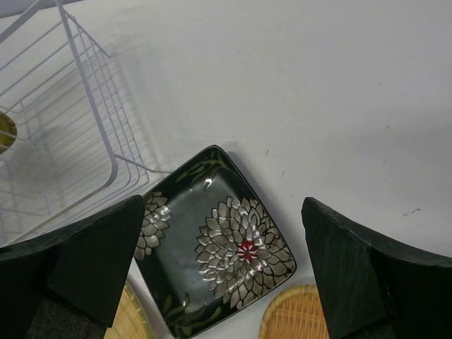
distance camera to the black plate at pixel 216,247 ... 362 mm.
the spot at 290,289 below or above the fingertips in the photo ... Below.
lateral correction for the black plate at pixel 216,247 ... Left by 15 mm.
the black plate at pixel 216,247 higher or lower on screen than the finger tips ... Lower.
